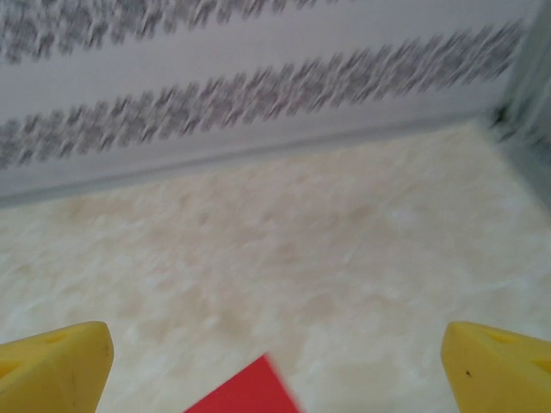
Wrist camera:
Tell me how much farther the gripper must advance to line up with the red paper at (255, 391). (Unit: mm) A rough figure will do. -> 120mm.
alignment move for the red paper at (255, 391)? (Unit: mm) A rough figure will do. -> Left: 17mm; down: 187mm.
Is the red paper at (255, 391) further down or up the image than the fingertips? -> Down.
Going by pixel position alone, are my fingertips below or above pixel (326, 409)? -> Above.
